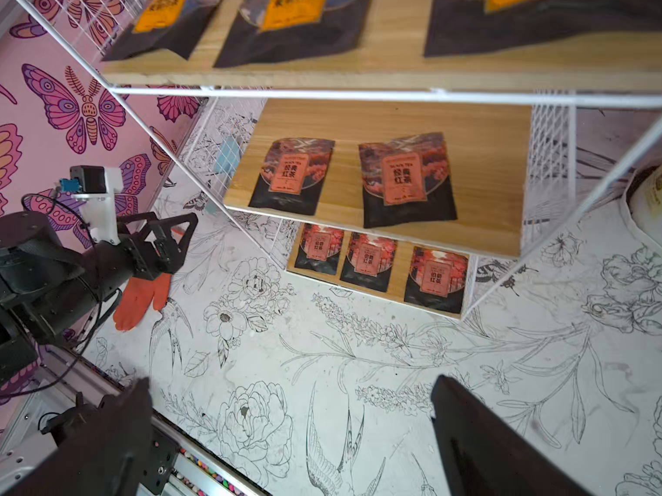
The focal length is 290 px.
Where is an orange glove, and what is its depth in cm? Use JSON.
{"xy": [141, 292], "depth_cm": 64.6}
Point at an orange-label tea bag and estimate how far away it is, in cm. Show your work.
Location: (402, 167)
Endpoints: (399, 154), (405, 202)
Size in the image = √((405 - 399)² + (202 - 154)²) = 48 px
Physical size ≈ 4.9 cm
Distance = focal length × physical size / size in the image = 290 × 4.9 / 48 = 29.6 cm
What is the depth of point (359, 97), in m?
0.140
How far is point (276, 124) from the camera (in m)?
0.373
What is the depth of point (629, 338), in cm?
37.1
